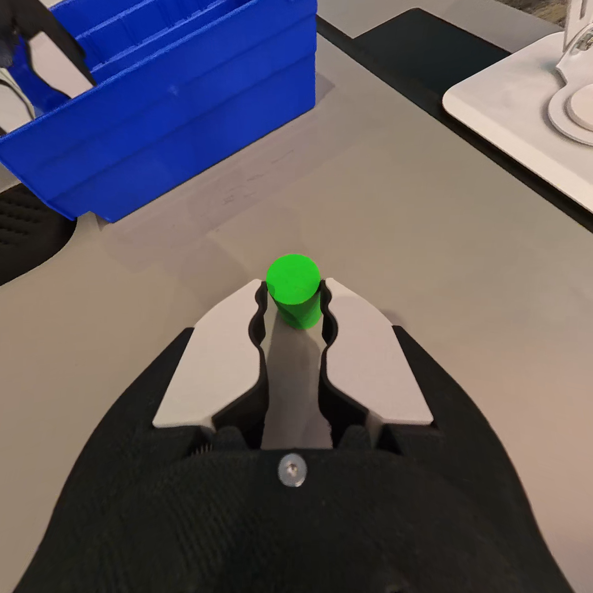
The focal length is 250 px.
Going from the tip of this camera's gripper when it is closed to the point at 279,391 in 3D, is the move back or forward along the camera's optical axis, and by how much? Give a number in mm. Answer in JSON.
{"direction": "forward", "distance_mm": 32}

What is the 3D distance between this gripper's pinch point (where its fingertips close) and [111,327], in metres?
0.183

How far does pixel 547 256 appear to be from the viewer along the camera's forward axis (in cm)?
17.9

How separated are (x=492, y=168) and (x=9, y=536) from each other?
0.460 meters

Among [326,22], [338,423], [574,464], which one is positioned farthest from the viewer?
[326,22]

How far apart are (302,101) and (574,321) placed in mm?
306

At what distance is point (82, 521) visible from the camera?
0.047m

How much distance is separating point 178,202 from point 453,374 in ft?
0.963

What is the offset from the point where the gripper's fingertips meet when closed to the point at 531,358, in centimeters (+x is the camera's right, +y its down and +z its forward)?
(15.0, 4.6, 1.2)

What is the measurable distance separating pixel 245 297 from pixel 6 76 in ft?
4.836

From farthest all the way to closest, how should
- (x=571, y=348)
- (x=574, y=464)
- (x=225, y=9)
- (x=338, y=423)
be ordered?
(x=225, y=9), (x=571, y=348), (x=574, y=464), (x=338, y=423)

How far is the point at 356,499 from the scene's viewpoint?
46mm

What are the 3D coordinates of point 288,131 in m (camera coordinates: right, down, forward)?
(-0.010, -0.185, 0.279)

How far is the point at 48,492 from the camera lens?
17.7cm

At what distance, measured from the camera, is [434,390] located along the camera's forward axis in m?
0.071

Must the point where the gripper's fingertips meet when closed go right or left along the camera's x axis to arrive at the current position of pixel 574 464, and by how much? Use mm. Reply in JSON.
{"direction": "right", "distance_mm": 153}

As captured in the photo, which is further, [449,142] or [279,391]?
[449,142]

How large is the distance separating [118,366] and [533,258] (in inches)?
13.02

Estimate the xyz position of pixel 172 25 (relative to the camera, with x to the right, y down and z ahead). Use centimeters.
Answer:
(-15.3, -33.6, 30.8)

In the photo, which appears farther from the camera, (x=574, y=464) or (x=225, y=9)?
(x=225, y=9)

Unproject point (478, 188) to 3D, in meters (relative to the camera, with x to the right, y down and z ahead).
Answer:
(0.153, -0.091, 0.210)

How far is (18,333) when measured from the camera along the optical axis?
0.236 metres

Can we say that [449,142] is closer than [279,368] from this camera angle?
No

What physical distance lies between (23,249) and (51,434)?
0.625 ft

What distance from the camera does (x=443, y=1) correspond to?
320 millimetres

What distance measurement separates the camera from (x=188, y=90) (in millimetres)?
207

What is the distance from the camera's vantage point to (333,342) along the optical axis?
8.7 cm
